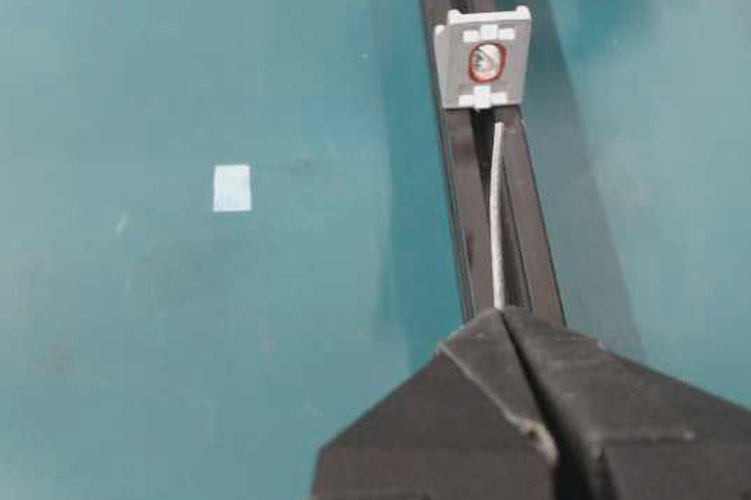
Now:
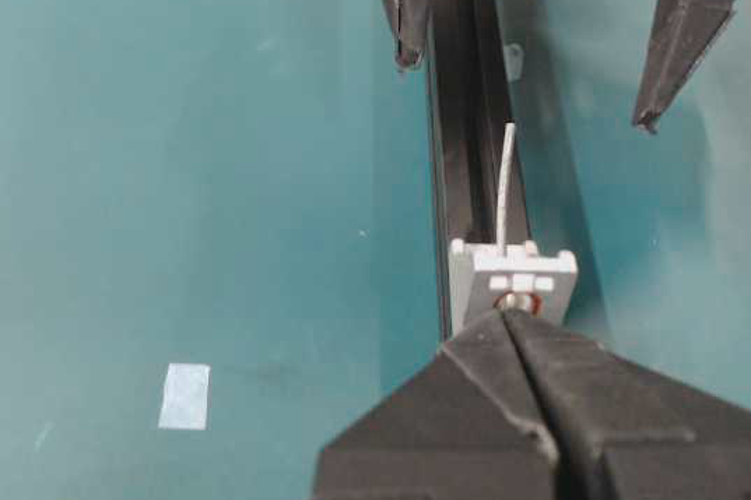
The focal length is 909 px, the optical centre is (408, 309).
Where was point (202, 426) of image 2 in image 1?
[249, 209]
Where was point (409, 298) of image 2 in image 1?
[408, 101]
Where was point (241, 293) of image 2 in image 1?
[267, 110]
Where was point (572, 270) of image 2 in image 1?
[527, 17]
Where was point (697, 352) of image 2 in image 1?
[653, 122]
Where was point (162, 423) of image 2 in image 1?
[216, 209]
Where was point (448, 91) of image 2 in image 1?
out of view
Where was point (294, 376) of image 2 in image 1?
[318, 167]
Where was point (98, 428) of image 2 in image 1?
[165, 216]
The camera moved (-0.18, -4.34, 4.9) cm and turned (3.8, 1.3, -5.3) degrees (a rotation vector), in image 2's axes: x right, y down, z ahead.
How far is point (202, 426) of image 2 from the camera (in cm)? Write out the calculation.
Match in image 1: (249, 209)
Lens distortion: small
With the camera's turn undone = (249, 209) rotated by (-3.8, -1.3, 5.3) degrees = (236, 254)
Shift in y = 254 − 426 = -172 px
Pixels from centre = 254 − 309 = -55 px
Depth = (focal length × move down − pixels from centre × move ahead) / shift = (909 × (-4.34) − (-55) × 4.9) / (-172) = (-3945.06 − (-269.5)) / (-172) = -3675.56 / (-172) = 21.4 cm
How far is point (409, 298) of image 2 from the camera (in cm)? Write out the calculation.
Match in image 1: (408, 101)
Lens distortion: small
With the camera's turn undone = (408, 101) rotated by (-3.8, -1.3, 5.3) degrees = (404, 163)
Shift in y = 163 − 298 = -135 px
Pixels from centre = 163 − 309 = -146 px
Depth = (focal length × move down − pixels from centre × move ahead) / shift = (909 × (-4.34) − (-146) × 4.9) / (-135) = (-3945.06 − (-715.4)) / (-135) = -3229.66 / (-135) = 23.9 cm
